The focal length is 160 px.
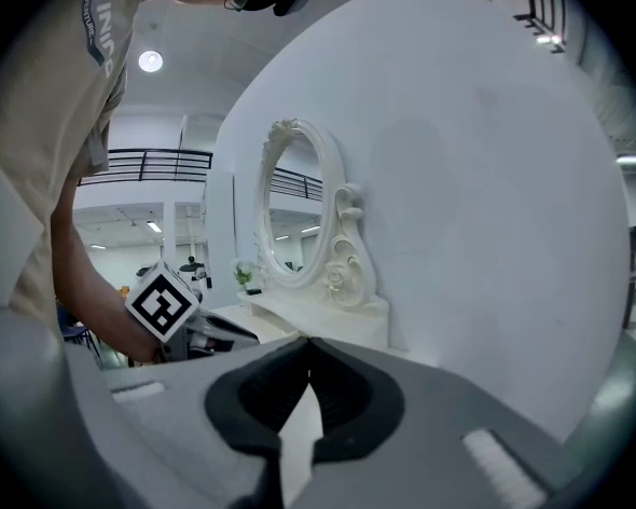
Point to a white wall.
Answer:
(471, 198)

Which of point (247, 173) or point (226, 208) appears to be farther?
point (226, 208)

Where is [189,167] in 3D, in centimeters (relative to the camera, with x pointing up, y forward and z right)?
(201.5, 283.6, -292.4)

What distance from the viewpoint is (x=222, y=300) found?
4.218 ft

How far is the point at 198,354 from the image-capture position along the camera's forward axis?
0.167m

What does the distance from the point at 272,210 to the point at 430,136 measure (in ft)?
2.384

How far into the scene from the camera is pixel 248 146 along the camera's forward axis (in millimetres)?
1085

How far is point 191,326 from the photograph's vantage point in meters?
0.167

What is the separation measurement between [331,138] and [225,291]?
1.411 m

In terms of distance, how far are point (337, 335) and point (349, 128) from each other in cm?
55.8

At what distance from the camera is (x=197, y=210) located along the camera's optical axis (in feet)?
11.012

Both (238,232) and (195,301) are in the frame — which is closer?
(195,301)

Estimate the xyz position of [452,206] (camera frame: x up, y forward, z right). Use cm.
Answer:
(9.4, 26.2, 26.3)

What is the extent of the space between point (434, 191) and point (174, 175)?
4.510 m

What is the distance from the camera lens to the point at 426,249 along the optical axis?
1.010ft

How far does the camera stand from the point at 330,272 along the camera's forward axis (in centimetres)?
44.1

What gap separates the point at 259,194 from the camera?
2.622ft

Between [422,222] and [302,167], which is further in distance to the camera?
[302,167]
